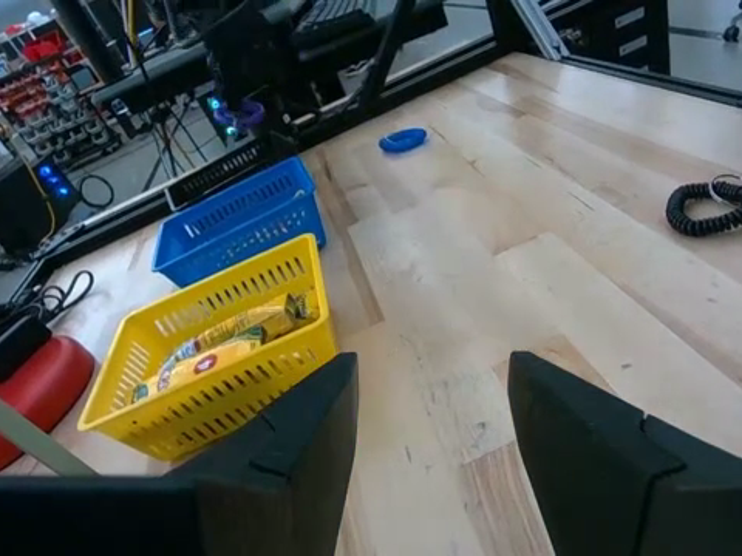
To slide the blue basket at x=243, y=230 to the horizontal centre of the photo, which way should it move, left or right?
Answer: Right
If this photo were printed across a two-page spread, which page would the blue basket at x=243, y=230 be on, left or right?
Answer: Left
